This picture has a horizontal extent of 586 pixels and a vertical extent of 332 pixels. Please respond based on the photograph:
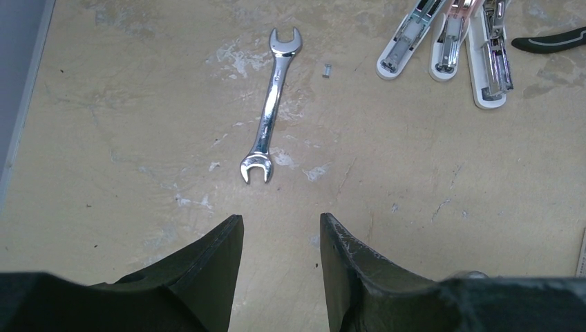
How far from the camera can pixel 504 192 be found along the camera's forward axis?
30.0 cm

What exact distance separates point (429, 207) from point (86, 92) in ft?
1.268

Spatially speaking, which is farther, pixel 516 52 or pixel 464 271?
pixel 516 52

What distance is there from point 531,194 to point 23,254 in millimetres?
529

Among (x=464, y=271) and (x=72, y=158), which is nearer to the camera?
(x=464, y=271)

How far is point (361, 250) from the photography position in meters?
0.096

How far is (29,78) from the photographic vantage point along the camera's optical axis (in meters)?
0.341

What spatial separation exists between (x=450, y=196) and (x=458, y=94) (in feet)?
0.355

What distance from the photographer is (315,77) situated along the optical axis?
317 mm

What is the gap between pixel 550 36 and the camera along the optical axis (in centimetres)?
30.6

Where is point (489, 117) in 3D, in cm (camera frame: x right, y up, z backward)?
(20.1, 5.4, -30.8)

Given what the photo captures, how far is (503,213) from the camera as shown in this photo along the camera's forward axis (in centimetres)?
29.8

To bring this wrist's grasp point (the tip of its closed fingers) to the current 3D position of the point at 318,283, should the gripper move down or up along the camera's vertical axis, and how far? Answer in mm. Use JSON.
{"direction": "down", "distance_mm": 90}

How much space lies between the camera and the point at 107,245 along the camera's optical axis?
30.6 cm

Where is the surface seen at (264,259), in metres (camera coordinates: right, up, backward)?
(-0.034, -0.091, -0.300)

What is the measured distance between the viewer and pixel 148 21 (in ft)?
1.078

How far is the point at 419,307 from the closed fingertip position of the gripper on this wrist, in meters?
0.111

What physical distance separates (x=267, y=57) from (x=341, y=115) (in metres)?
0.101

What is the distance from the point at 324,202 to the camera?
304 millimetres

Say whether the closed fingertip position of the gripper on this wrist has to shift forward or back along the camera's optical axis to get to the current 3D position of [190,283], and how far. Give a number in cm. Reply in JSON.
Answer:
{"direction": "back", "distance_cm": 7.7}

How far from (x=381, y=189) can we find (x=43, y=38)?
1.343ft

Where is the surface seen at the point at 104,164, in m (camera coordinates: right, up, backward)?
(-0.206, 0.005, -0.314)

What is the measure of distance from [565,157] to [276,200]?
0.984ft

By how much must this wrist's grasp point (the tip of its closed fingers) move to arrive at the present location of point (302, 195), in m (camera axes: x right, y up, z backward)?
(0.013, -0.002, -0.157)
